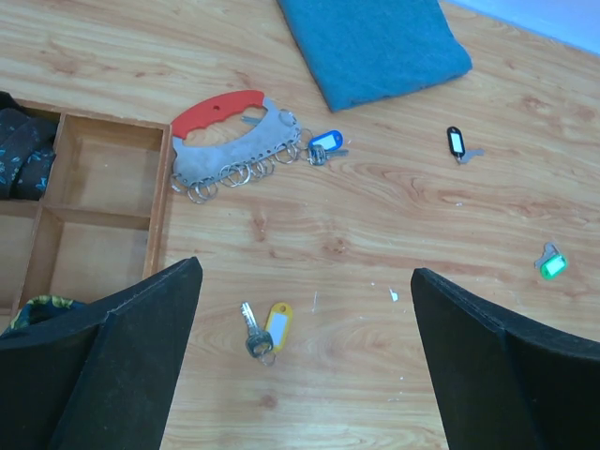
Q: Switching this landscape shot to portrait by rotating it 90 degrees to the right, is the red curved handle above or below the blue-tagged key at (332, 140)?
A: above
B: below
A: A
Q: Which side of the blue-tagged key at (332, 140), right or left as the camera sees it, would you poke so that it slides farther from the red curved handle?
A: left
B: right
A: A
